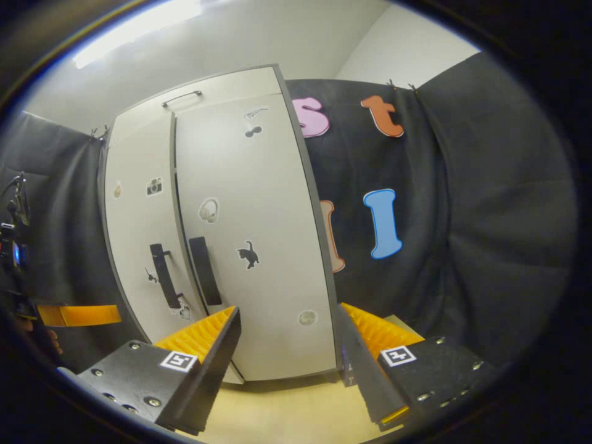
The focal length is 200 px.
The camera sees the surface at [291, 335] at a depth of 15 inches.
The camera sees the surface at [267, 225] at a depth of 15 inches.
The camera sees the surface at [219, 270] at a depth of 14 inches.
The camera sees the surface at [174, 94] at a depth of 15 inches.
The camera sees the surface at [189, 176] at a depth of 14 inches.
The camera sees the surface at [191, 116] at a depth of 15 inches.
